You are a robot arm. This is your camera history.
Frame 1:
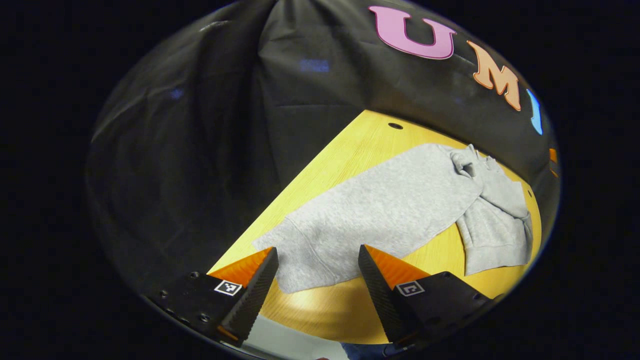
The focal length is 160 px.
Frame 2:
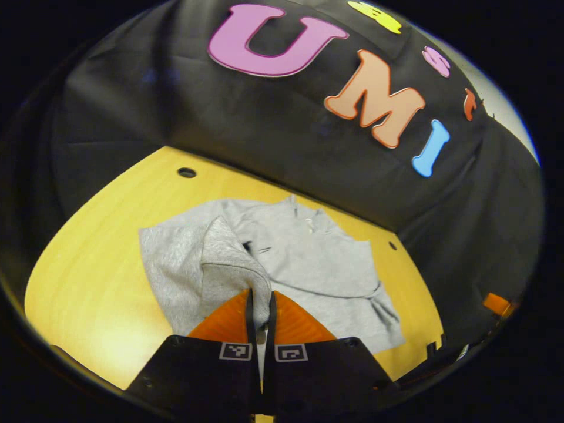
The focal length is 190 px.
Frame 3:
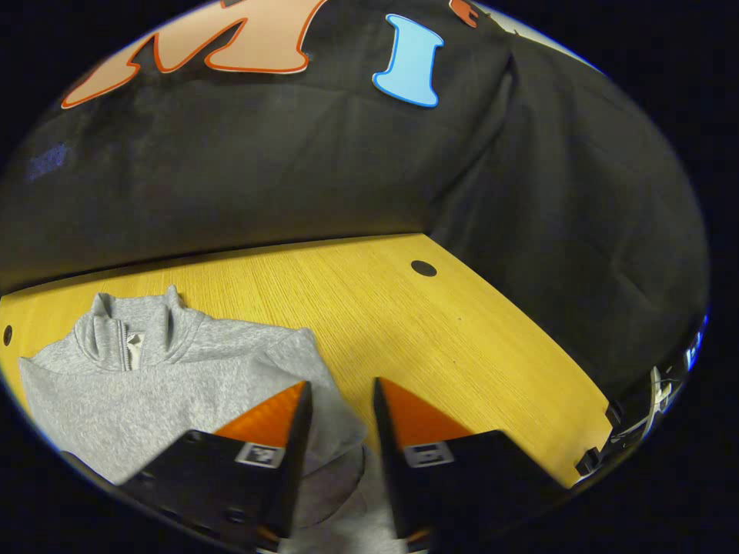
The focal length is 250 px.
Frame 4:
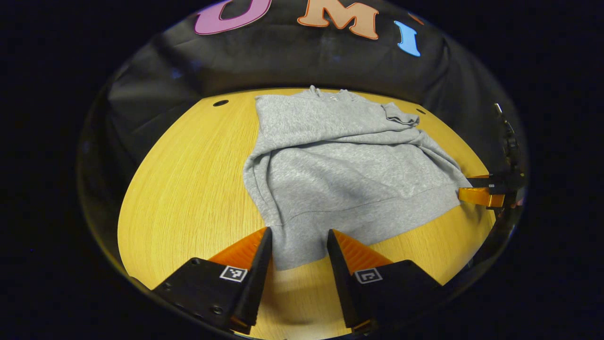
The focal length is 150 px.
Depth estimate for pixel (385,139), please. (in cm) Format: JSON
{"estimate_cm": 25.5}
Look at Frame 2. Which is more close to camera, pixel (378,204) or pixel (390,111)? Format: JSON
{"estimate": "pixel (390,111)"}
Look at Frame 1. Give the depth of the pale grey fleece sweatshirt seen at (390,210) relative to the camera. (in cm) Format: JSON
{"estimate_cm": 19.6}
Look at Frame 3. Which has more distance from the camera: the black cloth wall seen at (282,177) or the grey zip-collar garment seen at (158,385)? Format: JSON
{"estimate": "black cloth wall"}
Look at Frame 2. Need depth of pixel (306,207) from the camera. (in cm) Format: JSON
{"estimate_cm": 56.8}
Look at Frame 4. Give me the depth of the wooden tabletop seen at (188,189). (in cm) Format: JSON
{"estimate_cm": 17.2}
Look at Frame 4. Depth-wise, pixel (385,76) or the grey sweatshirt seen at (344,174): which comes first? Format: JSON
{"estimate": "grey sweatshirt seen at (344,174)"}
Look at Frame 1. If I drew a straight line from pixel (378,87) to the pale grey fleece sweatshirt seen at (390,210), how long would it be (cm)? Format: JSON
{"estimate_cm": 51.4}
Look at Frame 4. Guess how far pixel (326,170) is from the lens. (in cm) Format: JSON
{"estimate_cm": 19.1}
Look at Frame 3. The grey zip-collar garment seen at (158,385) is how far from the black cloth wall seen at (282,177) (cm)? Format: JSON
{"estimate_cm": 31.9}
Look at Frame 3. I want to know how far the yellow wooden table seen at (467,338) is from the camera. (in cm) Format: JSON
{"estimate_cm": 32.0}
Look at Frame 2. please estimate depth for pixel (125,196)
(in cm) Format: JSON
{"estimate_cm": 27.8}
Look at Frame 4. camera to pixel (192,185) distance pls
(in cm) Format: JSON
{"estimate_cm": 17.6}
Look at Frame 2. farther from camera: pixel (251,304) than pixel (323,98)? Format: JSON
{"estimate": false}
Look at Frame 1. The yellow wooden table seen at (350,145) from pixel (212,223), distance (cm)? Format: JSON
{"estimate_cm": 53.7}
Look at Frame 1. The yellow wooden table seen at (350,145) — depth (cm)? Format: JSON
{"estimate_cm": 32.4}
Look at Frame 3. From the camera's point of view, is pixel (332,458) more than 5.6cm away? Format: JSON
{"estimate": true}
